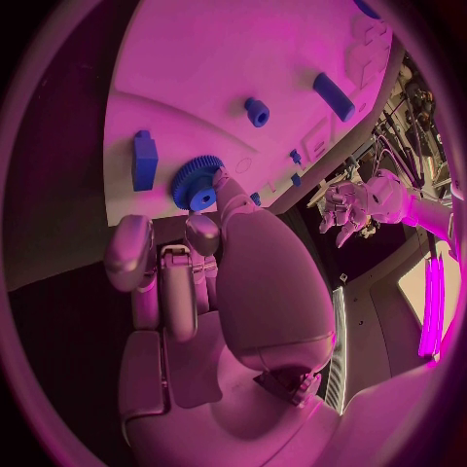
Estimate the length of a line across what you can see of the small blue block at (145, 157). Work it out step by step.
Physical span ≈ 3.1 cm
Opposite edges: (143, 190), (147, 130)
Apparent span = sqrt((147 - 143)^2 + (190 - 130)^2) = 60 px
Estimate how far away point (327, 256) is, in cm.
239.4
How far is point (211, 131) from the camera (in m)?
0.094
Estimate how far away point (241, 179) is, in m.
0.184
